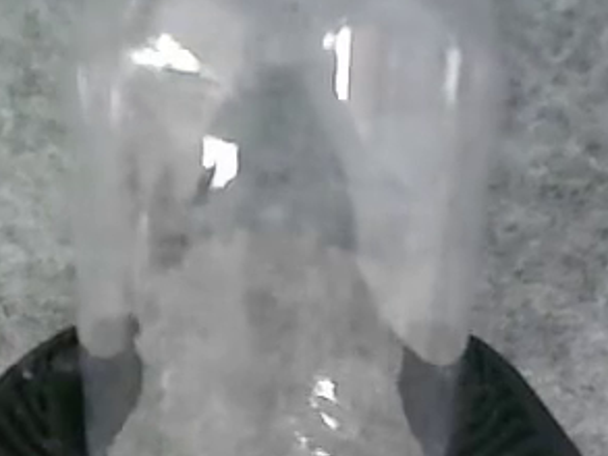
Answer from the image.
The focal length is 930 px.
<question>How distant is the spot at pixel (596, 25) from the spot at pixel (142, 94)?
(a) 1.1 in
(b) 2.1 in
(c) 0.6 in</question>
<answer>b</answer>
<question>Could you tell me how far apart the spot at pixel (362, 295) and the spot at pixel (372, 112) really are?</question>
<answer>1.0 in</answer>
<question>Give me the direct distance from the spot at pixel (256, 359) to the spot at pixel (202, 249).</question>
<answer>0.7 in</answer>
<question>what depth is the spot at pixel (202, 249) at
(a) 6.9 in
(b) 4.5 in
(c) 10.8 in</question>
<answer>b</answer>
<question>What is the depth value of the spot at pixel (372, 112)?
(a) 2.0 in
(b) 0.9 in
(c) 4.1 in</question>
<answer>c</answer>
